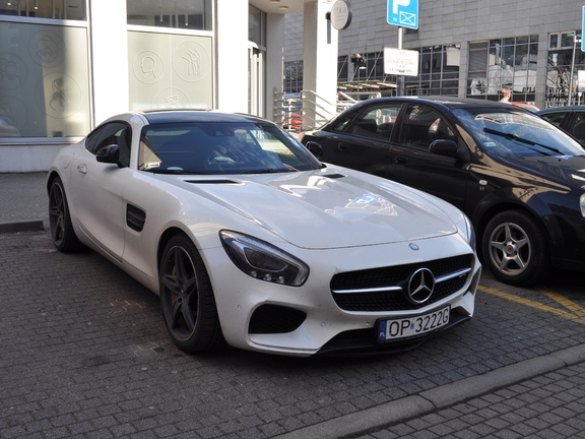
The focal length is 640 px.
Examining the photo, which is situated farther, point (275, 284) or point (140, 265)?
point (140, 265)

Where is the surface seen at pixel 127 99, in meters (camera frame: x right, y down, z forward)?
(-3.47, -2.53, 13.49)

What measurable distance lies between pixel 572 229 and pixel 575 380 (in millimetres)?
1789

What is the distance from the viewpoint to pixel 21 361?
12.4 feet

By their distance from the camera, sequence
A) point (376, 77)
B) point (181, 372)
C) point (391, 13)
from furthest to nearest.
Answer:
point (376, 77)
point (391, 13)
point (181, 372)

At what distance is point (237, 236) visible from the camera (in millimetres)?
3582

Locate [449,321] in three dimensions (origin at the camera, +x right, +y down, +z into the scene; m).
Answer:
(0.98, 0.64, 4.01)

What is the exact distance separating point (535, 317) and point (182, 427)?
2989 mm

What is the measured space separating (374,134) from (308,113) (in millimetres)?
11820

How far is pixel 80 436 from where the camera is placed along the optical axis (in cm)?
292

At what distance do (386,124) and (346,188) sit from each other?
2.68 m

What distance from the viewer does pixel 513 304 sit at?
16.9 ft

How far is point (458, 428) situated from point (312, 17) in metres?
16.5

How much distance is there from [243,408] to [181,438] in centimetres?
41

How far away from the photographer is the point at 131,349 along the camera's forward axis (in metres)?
4.00

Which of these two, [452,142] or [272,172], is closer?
[272,172]

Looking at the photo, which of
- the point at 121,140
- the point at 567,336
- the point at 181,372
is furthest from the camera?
the point at 121,140

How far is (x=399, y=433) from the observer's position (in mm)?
3064

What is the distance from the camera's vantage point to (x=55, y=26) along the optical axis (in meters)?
12.6

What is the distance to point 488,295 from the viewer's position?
536cm

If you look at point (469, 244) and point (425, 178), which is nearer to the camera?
point (469, 244)

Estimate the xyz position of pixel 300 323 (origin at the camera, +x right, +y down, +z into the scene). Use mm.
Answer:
(42, 572, 3515)

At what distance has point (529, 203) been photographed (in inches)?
213
